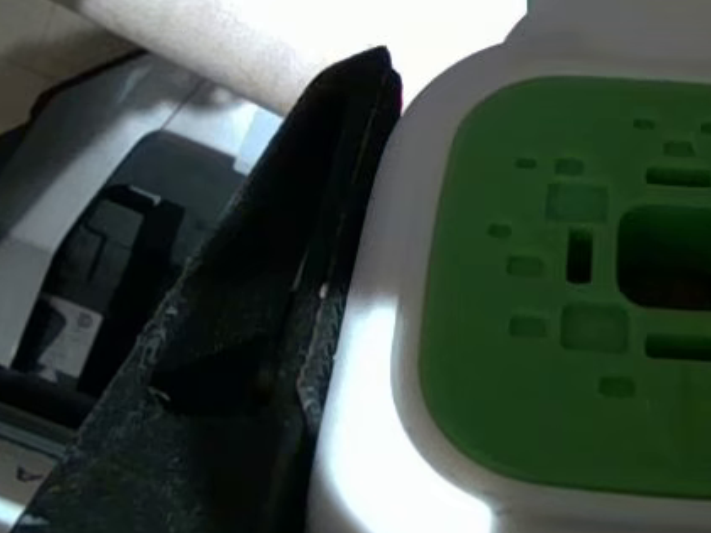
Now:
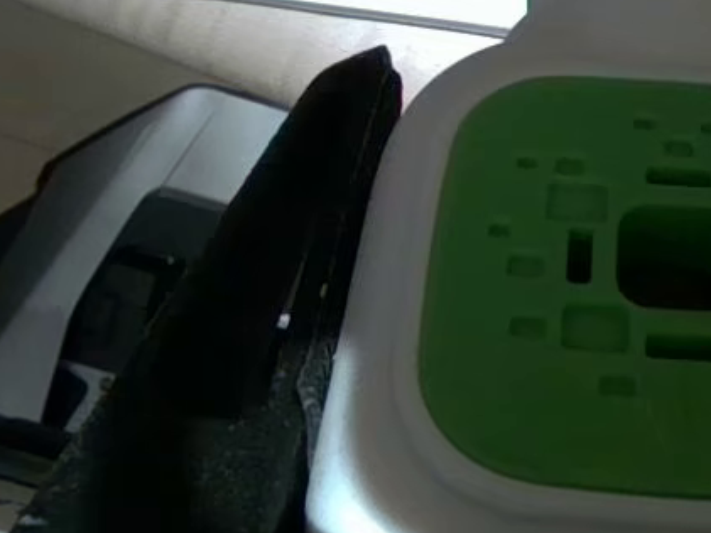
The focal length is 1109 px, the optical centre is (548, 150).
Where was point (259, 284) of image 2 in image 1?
on the gripper
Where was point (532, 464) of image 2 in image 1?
on the gripper
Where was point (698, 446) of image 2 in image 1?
on the gripper
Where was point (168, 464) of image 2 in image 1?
on the gripper
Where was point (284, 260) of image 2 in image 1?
on the gripper
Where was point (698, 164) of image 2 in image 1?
on the gripper
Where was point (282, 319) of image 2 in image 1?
on the gripper
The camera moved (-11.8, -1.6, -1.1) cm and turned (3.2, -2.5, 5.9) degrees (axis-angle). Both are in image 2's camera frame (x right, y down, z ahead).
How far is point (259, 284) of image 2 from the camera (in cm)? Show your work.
Match in image 1: it moves with the camera, so can't triangulate
Depth by eye ≈ 8.7 cm
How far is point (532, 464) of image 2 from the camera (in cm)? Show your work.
Match in image 1: it moves with the camera, so can't triangulate
Depth by eye ≈ 7.0 cm
